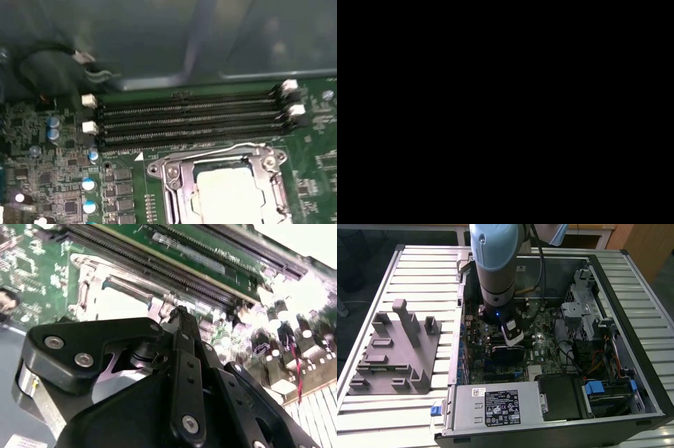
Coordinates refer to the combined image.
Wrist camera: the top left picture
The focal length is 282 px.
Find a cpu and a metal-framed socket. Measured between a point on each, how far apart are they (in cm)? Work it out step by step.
Cpu: pixel (228, 199), depth: about 18.9 cm
Metal-framed socket: pixel (173, 187), depth: about 19.4 cm
Gap across the image: about 3.7 cm
Depth gap = 19.4 - 18.9 = 0.5 cm
Distance = sqrt(gap across the image^2 + depth gap^2) = sqrt(3.7^2 + 0.5^2) = 3.7 cm
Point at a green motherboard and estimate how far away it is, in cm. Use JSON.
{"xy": [57, 187], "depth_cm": 19.3}
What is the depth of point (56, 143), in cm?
20.2
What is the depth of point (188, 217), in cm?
18.6
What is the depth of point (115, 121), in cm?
20.5
